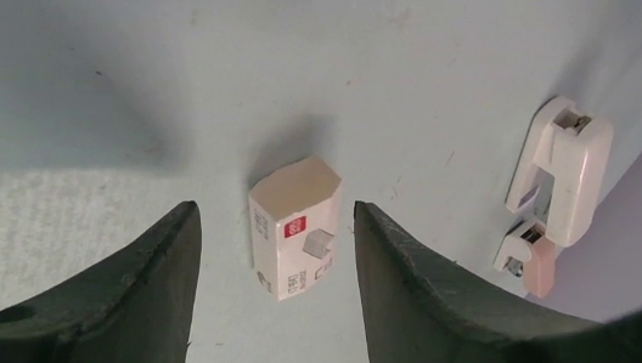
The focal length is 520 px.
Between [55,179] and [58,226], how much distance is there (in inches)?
0.66

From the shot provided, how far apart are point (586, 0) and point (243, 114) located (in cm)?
20.5

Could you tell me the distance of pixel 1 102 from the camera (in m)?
0.103

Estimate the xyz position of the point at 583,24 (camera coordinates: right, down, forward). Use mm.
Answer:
(138, -84, 283)

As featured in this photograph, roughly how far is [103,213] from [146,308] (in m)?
0.063

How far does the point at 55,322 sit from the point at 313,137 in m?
0.127

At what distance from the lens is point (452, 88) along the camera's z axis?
0.230 metres

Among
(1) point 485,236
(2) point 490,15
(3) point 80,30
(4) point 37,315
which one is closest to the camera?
(4) point 37,315

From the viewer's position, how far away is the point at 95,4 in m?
0.103

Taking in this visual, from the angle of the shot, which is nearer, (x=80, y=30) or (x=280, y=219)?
(x=80, y=30)

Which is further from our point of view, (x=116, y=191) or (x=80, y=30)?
(x=116, y=191)

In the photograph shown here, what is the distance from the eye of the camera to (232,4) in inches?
4.95

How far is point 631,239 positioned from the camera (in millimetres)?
693

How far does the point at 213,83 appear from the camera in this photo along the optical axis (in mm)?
138

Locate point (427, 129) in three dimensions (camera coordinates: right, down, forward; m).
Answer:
(0.047, -0.024, 0.238)

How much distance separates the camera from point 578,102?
1.182ft

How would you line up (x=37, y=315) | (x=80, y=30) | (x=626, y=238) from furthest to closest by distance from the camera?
(x=626, y=238)
(x=80, y=30)
(x=37, y=315)

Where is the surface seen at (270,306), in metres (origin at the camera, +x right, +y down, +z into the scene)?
(-0.024, 0.058, 0.248)

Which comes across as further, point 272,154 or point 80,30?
point 272,154

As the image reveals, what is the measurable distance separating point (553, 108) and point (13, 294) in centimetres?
29.2

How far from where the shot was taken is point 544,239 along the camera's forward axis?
1.457 feet

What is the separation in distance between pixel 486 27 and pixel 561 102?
0.415 ft

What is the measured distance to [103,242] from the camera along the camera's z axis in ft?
0.486
